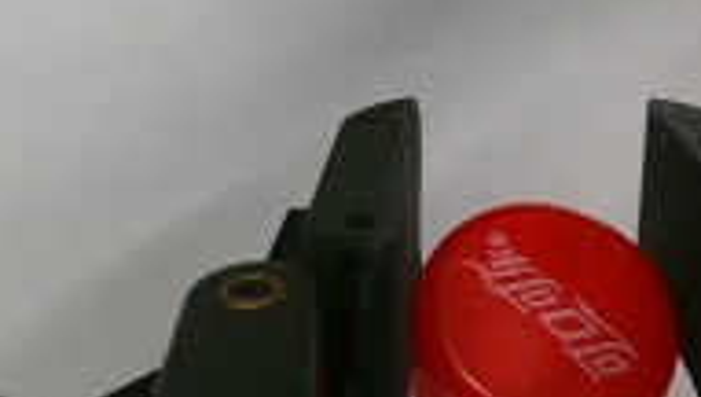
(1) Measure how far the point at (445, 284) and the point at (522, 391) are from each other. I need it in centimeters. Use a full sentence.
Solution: The 3D distance between the point at (445, 284) and the point at (522, 391) comes to 1.3 cm.
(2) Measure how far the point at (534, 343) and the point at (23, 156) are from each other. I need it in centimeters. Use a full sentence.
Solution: The 3D distance between the point at (534, 343) and the point at (23, 156) comes to 11.5 cm.
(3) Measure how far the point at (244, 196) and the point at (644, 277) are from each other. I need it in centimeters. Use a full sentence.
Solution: The 3D distance between the point at (244, 196) and the point at (644, 277) comes to 9.1 cm.
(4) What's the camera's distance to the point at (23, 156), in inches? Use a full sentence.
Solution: The distance from the camera to the point at (23, 156) is 6.2 in.
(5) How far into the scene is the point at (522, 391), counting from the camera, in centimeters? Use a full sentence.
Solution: The point at (522, 391) is at a depth of 7.4 cm.
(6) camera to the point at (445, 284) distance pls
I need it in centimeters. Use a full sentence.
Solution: Looking through the camera, the point at (445, 284) is about 8.1 cm away.
